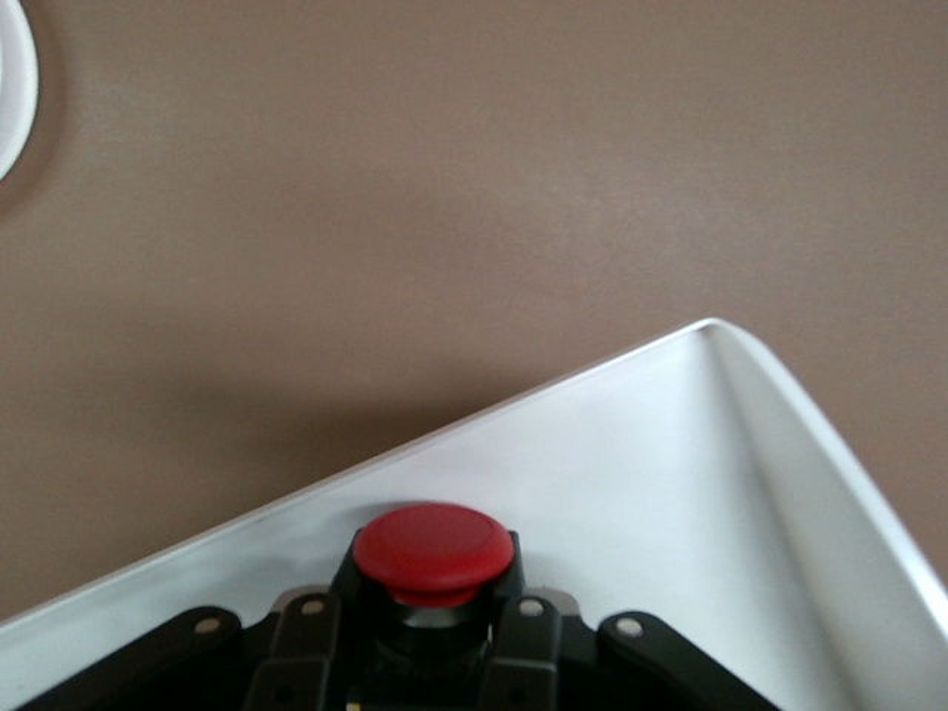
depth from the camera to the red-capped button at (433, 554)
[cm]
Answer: The distance between the lens and the red-capped button at (433, 554) is 13.2cm.
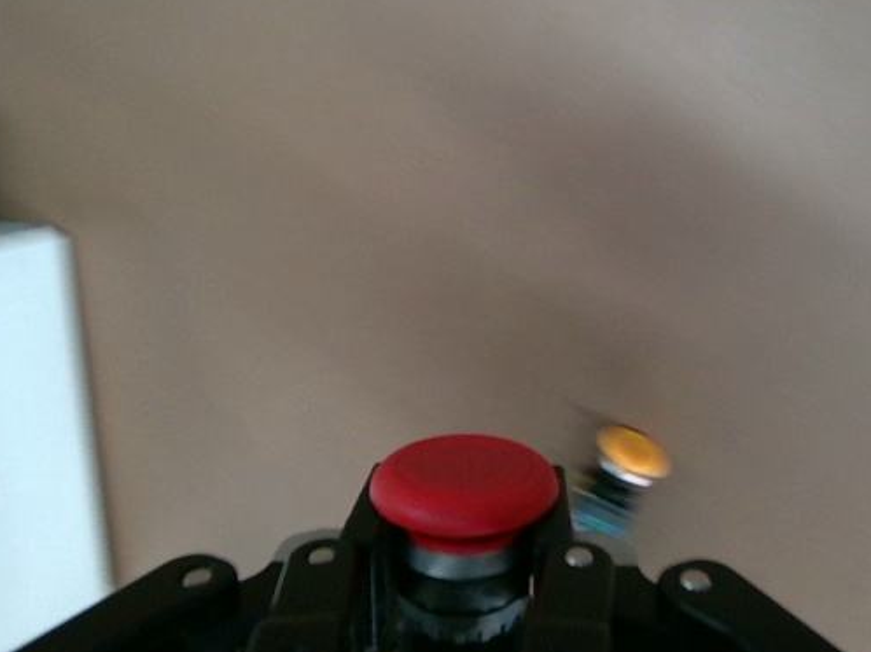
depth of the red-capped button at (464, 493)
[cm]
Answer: The distance between the lens and the red-capped button at (464, 493) is 13.1cm.
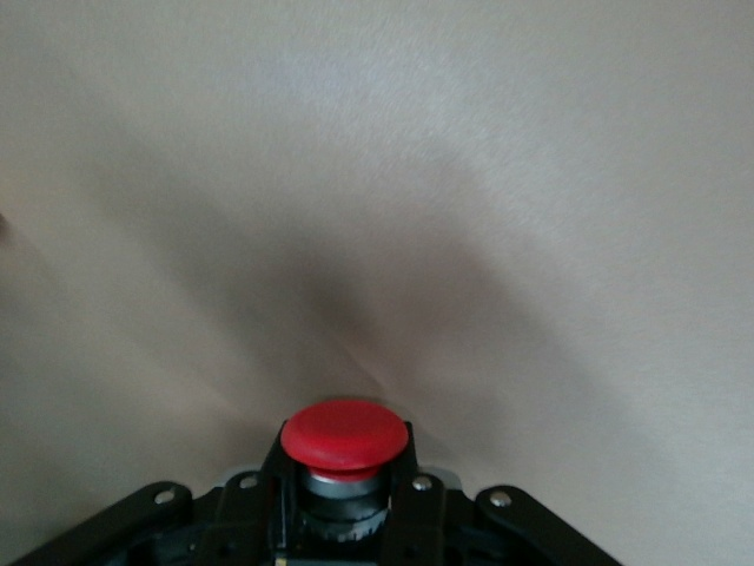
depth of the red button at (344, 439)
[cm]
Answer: The distance between the lens and the red button at (344, 439) is 13.0cm.
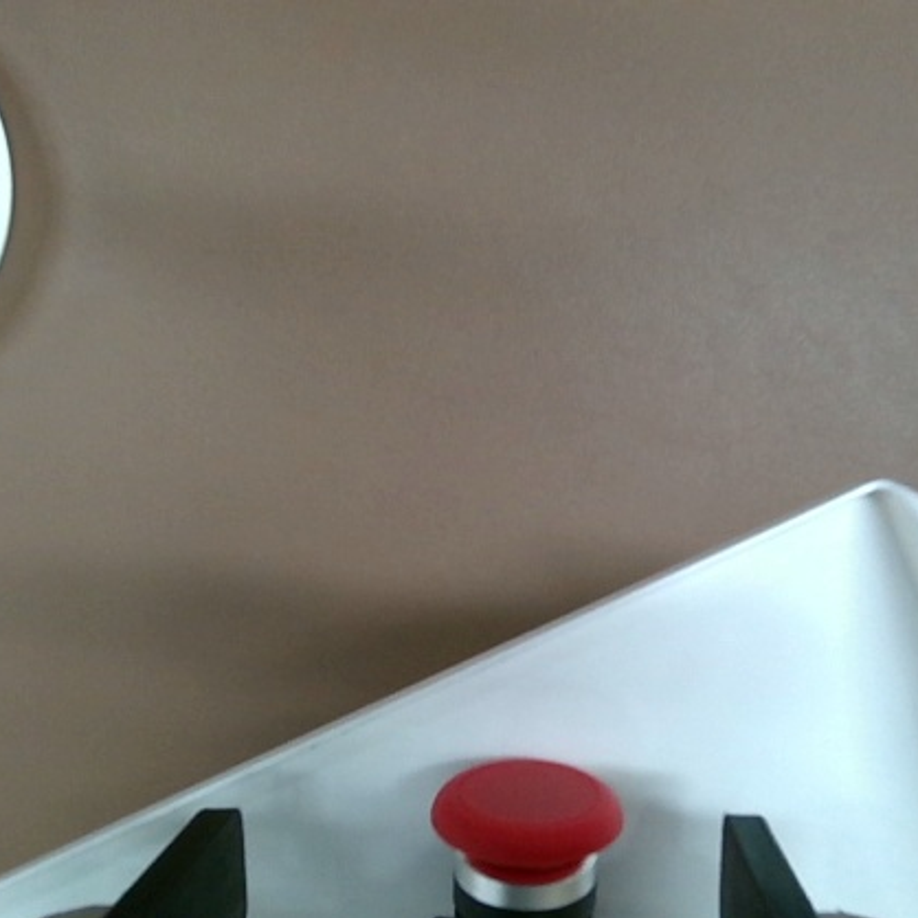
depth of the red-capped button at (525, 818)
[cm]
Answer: The distance between the lens and the red-capped button at (525, 818) is 17.0cm.
